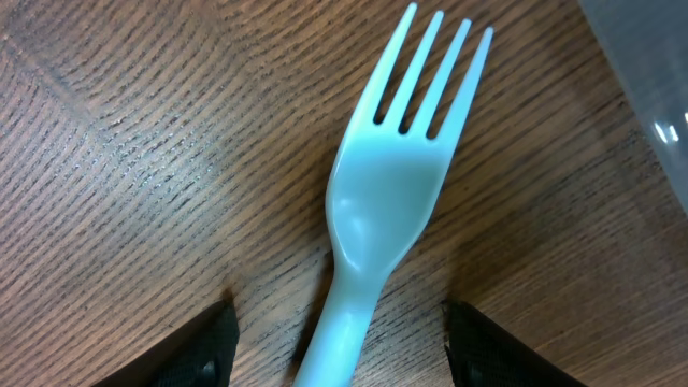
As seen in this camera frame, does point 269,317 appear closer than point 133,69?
No

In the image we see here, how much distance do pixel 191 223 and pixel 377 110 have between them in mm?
54

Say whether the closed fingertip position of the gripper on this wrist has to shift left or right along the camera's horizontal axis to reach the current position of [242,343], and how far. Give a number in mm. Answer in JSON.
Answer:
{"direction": "left", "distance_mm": 29}

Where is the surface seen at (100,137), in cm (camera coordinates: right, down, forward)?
(-5.7, -1.3, 8.0)

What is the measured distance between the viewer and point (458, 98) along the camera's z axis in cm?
7.9

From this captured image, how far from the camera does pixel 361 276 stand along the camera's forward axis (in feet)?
0.288

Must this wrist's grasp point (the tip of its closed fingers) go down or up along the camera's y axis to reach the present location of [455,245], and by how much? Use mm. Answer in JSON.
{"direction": "up", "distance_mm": 20}

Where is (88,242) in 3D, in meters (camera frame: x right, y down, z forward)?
(-0.066, 0.012, 0.090)

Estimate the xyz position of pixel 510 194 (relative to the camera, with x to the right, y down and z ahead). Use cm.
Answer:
(4.1, 0.0, 8.7)

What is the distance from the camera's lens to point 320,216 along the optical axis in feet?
0.289

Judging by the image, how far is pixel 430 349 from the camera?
0.104 metres

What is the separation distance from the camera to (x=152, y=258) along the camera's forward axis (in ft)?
0.300

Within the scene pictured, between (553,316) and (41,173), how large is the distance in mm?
141

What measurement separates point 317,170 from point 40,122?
0.064 m

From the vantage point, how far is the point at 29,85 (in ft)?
0.250

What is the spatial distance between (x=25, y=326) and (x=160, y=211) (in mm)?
57

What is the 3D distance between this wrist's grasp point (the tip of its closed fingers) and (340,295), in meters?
0.009

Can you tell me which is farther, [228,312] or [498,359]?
[228,312]

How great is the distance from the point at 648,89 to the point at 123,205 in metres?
0.128

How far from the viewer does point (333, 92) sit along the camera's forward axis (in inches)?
3.06

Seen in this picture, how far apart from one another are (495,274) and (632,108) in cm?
5.1

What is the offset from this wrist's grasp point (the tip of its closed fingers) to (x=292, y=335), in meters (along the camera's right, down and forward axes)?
(-0.014, 0.007, 0.006)

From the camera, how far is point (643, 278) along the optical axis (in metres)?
0.096

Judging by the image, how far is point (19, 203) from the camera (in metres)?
0.086

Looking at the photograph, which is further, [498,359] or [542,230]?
[542,230]
